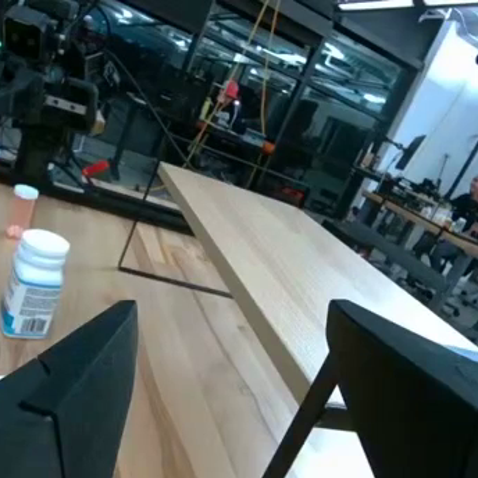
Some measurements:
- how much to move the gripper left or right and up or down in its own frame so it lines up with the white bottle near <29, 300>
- The sideways and vertical offset from the gripper's axis to the white bottle near <29, 300> is 148 millimeters to the left and 110 millimeters down.
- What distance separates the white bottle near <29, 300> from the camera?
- The white bottle near <29, 300> sits about 364 millimeters away.
